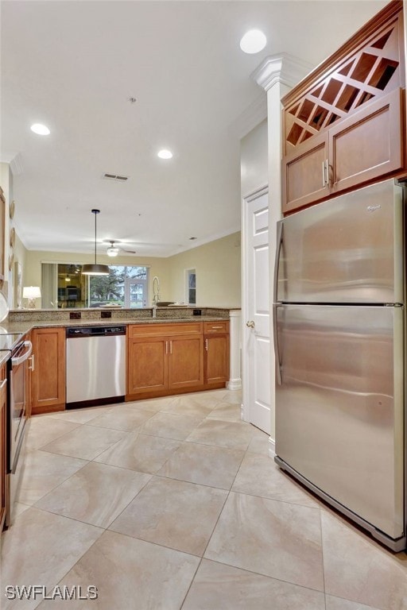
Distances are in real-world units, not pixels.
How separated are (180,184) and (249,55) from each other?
233 centimetres

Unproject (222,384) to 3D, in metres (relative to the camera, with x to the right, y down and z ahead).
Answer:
(0.26, 1.04, 4.11)

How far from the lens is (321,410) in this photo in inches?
67.9

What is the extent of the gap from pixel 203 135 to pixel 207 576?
328cm

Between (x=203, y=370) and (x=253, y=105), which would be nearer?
(x=253, y=105)

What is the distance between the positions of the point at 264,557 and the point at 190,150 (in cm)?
342

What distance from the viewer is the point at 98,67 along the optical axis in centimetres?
213

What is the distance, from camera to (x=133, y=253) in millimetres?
9617

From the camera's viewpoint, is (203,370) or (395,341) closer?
(395,341)

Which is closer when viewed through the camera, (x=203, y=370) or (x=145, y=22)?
(x=145, y=22)

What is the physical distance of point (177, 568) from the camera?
1.31 m

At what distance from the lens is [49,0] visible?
167 cm

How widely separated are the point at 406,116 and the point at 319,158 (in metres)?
0.51

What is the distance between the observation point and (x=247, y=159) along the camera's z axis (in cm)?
289

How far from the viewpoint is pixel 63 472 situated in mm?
2061

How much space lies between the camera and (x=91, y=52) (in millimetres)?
2012

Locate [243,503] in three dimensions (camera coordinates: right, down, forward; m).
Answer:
(0.22, 1.11, 1.73)

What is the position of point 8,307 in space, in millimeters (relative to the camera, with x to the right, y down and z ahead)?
(-2083, 30, 3318)

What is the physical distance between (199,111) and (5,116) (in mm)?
1667

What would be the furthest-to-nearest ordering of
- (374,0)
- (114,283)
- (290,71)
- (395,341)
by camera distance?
(114,283)
(290,71)
(374,0)
(395,341)

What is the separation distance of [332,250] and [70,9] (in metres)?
1.97

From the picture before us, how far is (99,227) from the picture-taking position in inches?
264

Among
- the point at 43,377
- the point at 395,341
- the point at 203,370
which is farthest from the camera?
the point at 203,370
